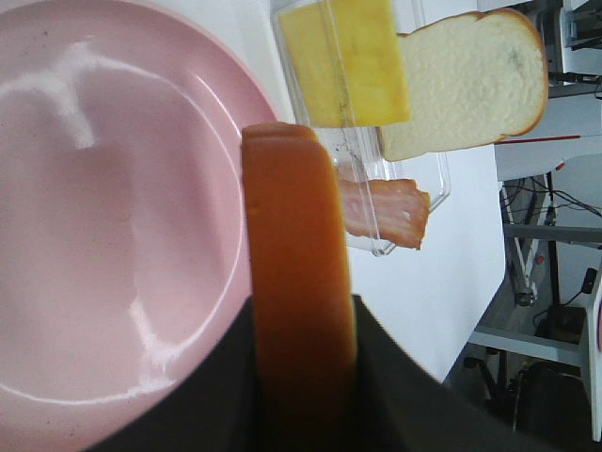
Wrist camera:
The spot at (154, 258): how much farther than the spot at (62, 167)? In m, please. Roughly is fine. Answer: About 0.04 m.
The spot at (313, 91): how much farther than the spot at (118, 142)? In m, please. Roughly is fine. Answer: About 0.09 m.
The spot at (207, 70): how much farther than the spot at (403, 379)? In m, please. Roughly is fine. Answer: About 0.17 m.
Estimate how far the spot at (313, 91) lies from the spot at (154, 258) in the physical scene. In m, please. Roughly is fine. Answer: About 0.16 m.
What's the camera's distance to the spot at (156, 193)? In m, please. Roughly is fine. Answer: About 0.24 m.
